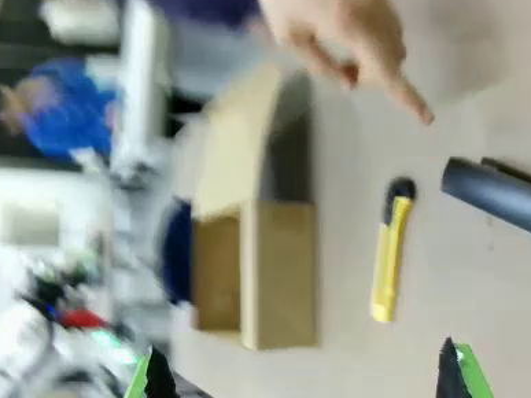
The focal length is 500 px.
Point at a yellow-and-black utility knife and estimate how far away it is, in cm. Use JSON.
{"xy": [390, 260], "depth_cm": 48.3}
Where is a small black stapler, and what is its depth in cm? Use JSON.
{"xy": [523, 205], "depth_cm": 31.6}
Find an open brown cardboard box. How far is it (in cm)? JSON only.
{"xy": [253, 268], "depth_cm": 57.8}
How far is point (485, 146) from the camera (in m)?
0.392
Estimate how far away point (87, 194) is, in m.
5.797
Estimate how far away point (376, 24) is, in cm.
34.2
